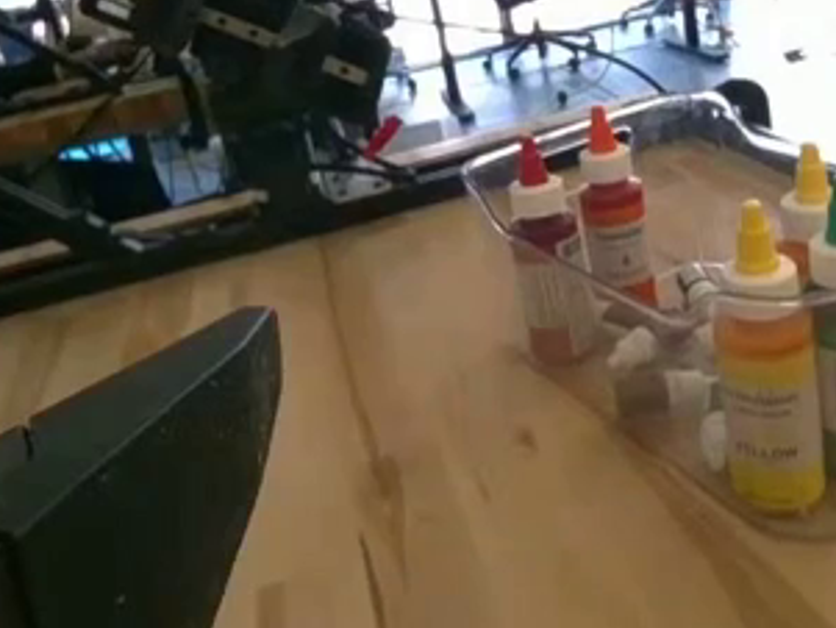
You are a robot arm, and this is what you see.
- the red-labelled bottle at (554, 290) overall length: 12.3cm
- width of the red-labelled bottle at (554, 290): 3.6cm
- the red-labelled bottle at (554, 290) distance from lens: 47.8cm
